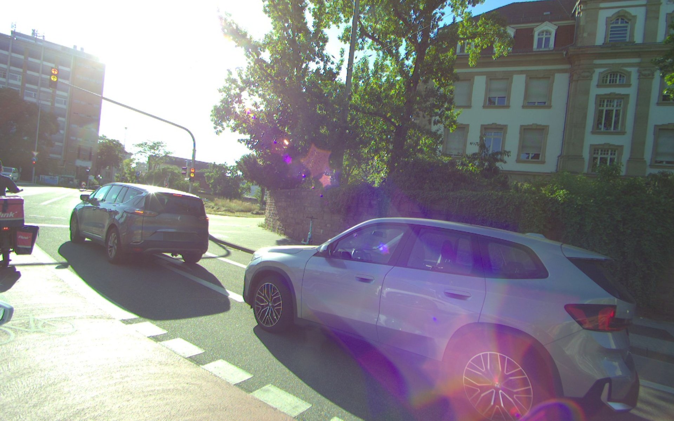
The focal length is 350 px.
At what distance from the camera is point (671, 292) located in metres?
7.55

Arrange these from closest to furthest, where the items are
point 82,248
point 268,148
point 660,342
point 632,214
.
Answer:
point 660,342 → point 632,214 → point 82,248 → point 268,148

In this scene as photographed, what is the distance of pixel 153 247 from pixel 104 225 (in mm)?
1567

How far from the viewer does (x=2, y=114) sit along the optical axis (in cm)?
7587

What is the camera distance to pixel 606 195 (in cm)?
813

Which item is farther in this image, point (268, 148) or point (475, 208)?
point (268, 148)

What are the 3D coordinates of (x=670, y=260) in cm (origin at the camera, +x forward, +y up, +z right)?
(739, -84, 709)

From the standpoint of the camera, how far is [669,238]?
7.40 meters

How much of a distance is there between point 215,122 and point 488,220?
38.5 ft

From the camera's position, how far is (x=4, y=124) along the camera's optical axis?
7637 centimetres

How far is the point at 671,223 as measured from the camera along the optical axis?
7421mm

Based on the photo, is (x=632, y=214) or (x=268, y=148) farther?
(x=268, y=148)

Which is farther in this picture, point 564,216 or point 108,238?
point 564,216

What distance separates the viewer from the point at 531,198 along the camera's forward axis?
9015 mm

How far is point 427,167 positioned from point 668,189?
5.94 metres

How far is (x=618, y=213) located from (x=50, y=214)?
20.5 meters

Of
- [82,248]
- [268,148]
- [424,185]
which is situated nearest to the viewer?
[82,248]

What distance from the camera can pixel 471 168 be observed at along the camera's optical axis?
11.2 m

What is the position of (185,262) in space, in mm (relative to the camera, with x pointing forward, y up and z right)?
(8371, -984, -3708)

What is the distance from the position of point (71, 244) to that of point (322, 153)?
29.9 ft

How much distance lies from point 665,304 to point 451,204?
5.22 m

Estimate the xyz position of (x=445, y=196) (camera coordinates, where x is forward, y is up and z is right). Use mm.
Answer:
(10512, 686, 3255)

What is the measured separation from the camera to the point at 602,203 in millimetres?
8134
